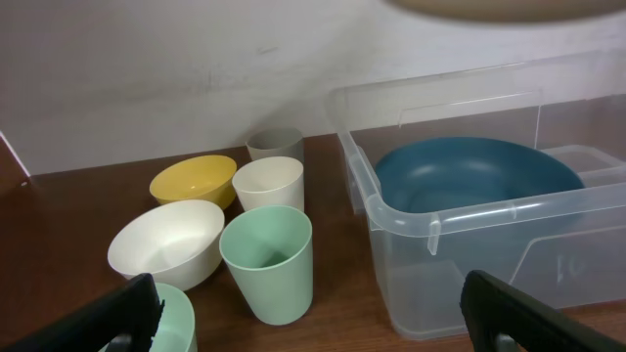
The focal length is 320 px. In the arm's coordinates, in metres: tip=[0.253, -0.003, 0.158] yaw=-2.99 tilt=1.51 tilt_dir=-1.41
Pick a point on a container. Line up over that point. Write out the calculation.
Container: pixel (544, 240)
Going straight down, the gripper lands: below the picture
Gap right in the picture ≈ 0.132 m
Gap up in the picture ≈ 0.080 m
Picture right, in the arm's axes = (cos(yaw), sin(yaw)) = (cos(-2.99), sin(-2.99)) = (-0.989, -0.151)
Picture up, in the arm's axes = (-sin(yaw), cos(yaw)) = (0.151, -0.989)
Move = gap right · picture right + gap up · picture up = 0.132 · (-0.989, -0.151) + 0.080 · (0.151, -0.989) = (-0.118, -0.099) m
Goal = tip + move = (0.253, -0.003) + (-0.118, -0.099) = (0.135, -0.102) m
Distance to move = √((-0.118)² + (-0.099)²) = 0.154 m
Lined up before moving (within 0.02 m)? 0.154 ≥ 0.02, so no
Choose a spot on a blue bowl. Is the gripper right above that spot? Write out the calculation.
Blue bowl: pixel (442, 174)
Going straight down, the gripper lands: below the picture
Gap right in the picture ≈ 0.148 m
Gap up in the picture ≈ 0.293 m
Picture right, in the arm's axes = (cos(yaw), sin(yaw)) = (cos(-2.99), sin(-2.99)) = (-0.989, -0.151)
Picture up, in the arm's axes = (-sin(yaw), cos(yaw)) = (0.151, -0.989)
Move = gap right · picture right + gap up · picture up = 0.148 · (-0.989, -0.151) + 0.293 · (0.151, -0.989) = (-0.102, -0.312) m
Goal = tip + move = (0.253, -0.003) + (-0.102, -0.312) = (0.151, -0.315) m
Distance to move = √((-0.102)² + (-0.312)²) = 0.328 m
Lined up (within 0.02 m)? 0.328 ≥ 0.02, so no
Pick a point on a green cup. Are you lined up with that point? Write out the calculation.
Green cup: pixel (266, 245)
Going straight down, the gripper lands: below the picture
Gap right in the picture ≈ -0.060 m
Gap up in the picture ≈ 0.159 m
Picture right, in the arm's axes = (cos(yaw), sin(yaw)) = (cos(-2.99), sin(-2.99)) = (-0.989, -0.151)
Picture up, in the arm's axes = (-sin(yaw), cos(yaw)) = (0.151, -0.989)
Move = gap right · picture right + gap up · picture up = -0.060 · (-0.989, -0.151) + 0.159 · (0.151, -0.989) = (0.083, -0.148) m
Goal = tip + move = (0.253, -0.003) + (0.083, -0.148) = (0.336, -0.151) m
Distance to move = √(0.083² + (-0.148)²) = 0.170 m
Lined up (within 0.02 m)? 0.170 ≥ 0.02, so no
